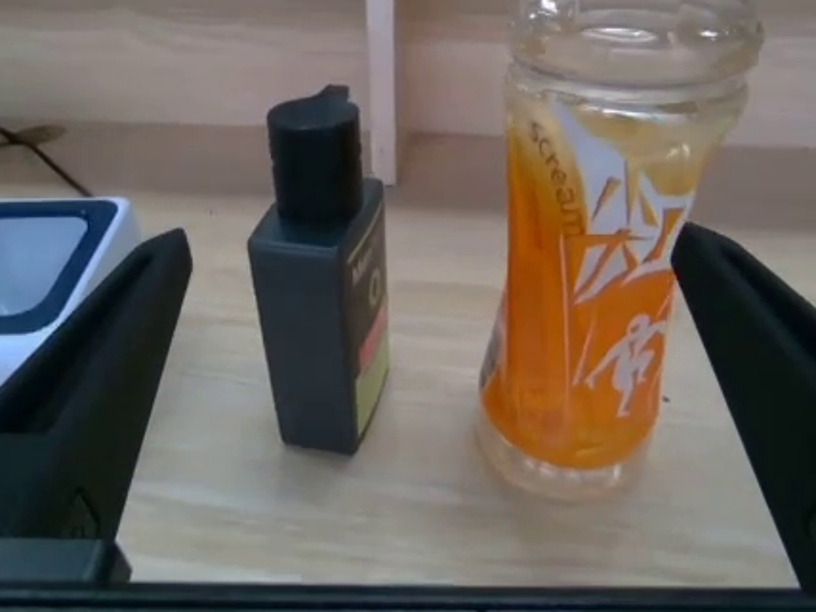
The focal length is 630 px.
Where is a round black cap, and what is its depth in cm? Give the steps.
Position in the image: (309, 122)
Edges: (310, 97), (322, 223)
Apparent span = sqrt((322 - 310)**2 + (223 - 97)**2) = 127 px
Actual span ~ 4.3 cm
Distance = focal length * actual span / apparent span = 630 * 4.3 / 127 = 21.3 cm
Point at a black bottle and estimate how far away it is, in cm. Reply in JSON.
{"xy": [319, 235], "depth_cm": 21.7}
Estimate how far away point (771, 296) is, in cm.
9.9
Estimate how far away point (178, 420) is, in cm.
28.7
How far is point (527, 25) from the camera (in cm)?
16.6
